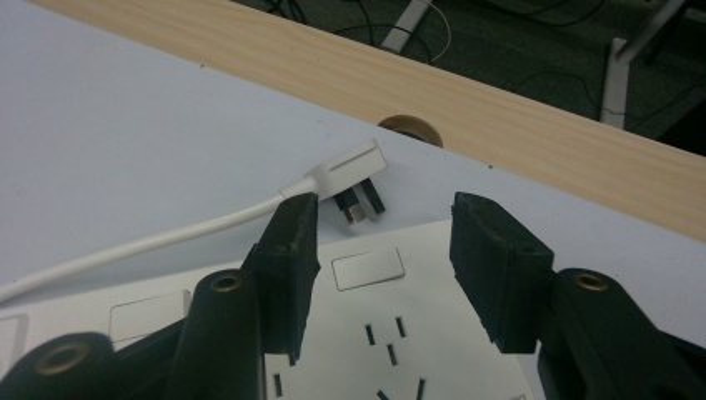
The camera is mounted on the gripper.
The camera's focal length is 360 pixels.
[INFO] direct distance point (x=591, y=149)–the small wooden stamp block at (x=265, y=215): No small wooden stamp block in view
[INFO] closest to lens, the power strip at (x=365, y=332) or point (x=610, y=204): The power strip at (x=365, y=332)
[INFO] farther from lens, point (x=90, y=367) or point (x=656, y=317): Point (x=656, y=317)
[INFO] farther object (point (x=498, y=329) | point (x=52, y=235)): Point (x=52, y=235)
